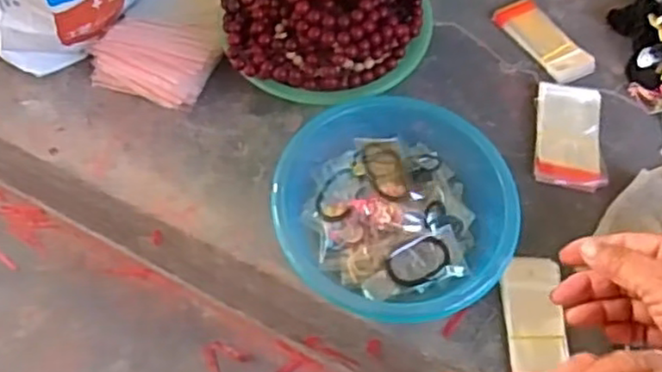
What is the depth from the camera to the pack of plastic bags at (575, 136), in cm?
72.6
